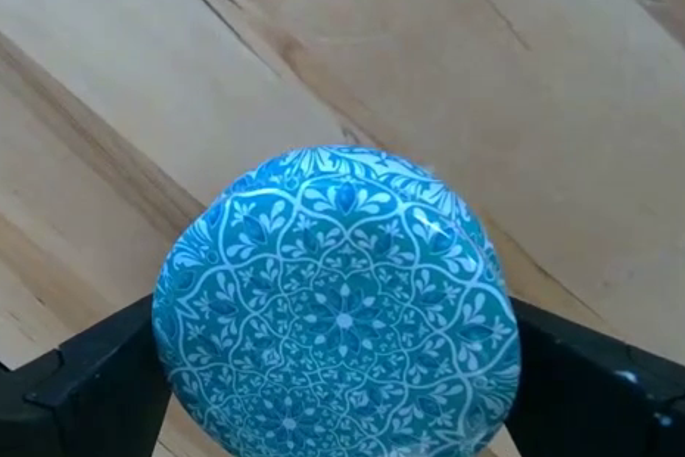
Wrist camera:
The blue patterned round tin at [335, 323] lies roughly 3 centimeters from the fingertips.
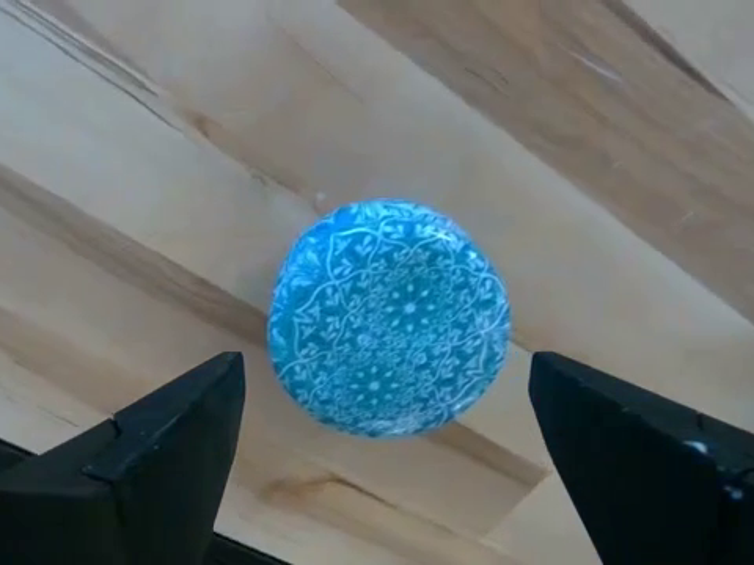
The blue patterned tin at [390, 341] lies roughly 2 centimeters from the fingertips.
